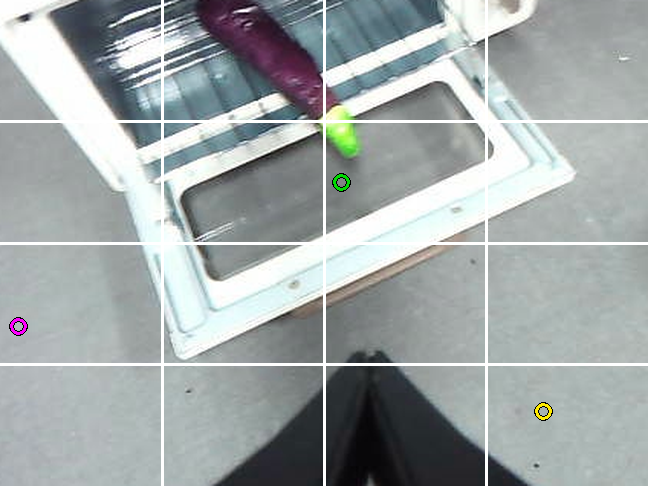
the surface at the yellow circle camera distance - 17.3 in
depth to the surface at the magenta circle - 21.1 in
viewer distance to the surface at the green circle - 21.7 in
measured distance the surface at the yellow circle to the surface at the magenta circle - 15.0 in
